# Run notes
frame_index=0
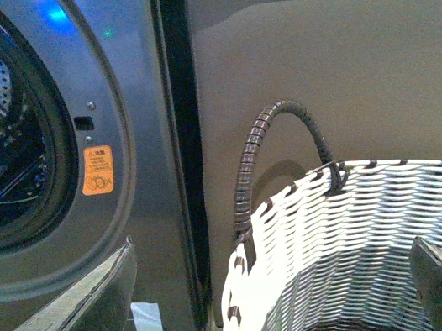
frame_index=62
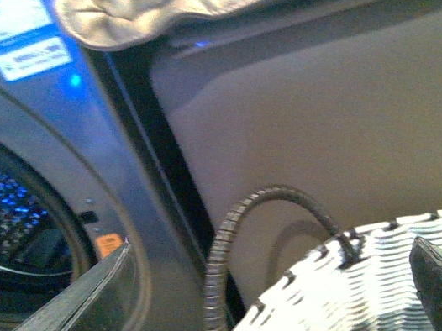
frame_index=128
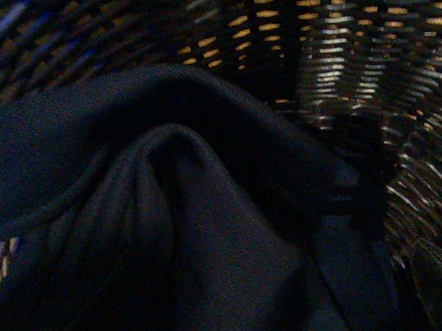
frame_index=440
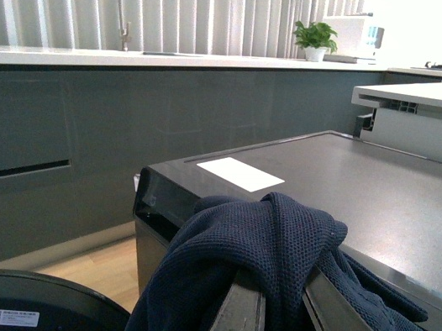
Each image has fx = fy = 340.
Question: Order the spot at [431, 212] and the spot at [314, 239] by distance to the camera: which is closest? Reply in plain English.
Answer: Should be the spot at [314, 239].

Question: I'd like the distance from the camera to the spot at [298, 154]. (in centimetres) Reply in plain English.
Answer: About 63.5cm from the camera.

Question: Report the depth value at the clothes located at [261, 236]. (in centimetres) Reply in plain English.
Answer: About 8.6cm.

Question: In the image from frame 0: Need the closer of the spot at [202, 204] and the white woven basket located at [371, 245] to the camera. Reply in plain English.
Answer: The white woven basket located at [371, 245], it seems.

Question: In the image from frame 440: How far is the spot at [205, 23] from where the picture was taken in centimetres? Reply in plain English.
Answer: The depth is 247.3cm.

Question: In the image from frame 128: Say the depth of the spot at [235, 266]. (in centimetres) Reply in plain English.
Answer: I'd estimate 12.2cm.

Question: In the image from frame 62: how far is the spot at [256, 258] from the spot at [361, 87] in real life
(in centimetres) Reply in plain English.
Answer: It's about 21.6cm.

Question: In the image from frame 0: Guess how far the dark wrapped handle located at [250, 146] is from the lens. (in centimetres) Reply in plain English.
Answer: Looks like 23.4cm.

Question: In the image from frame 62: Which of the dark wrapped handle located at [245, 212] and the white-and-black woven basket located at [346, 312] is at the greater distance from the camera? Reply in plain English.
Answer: My answer is the white-and-black woven basket.

